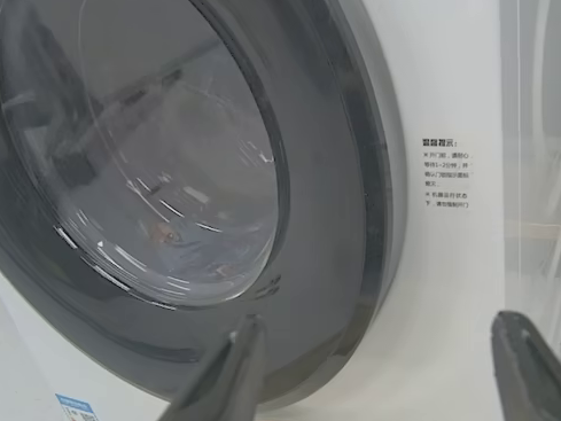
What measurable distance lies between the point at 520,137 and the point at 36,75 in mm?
433

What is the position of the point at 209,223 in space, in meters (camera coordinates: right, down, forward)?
(-0.066, 0.013, 0.548)

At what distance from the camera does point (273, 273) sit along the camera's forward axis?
1.496 feet

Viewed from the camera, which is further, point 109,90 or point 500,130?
point 109,90

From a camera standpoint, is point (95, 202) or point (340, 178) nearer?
point (340, 178)

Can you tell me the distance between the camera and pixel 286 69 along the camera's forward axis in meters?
0.35

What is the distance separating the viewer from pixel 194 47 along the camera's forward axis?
1.464ft

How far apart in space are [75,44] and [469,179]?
1.180ft

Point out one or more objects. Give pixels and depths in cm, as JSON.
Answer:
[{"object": "clothes", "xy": [171, 240], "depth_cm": 58.1}]

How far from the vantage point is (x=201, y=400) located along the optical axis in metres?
0.09

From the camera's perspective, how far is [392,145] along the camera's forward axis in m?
0.35

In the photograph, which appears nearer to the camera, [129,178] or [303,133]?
[303,133]

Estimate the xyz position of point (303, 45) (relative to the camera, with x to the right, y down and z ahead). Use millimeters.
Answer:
(13, -95, 336)

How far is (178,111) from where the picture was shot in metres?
0.50

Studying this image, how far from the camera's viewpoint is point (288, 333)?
45.5 centimetres

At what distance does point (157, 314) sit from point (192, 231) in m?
0.09

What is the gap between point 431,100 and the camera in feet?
1.14

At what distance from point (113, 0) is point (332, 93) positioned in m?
0.23
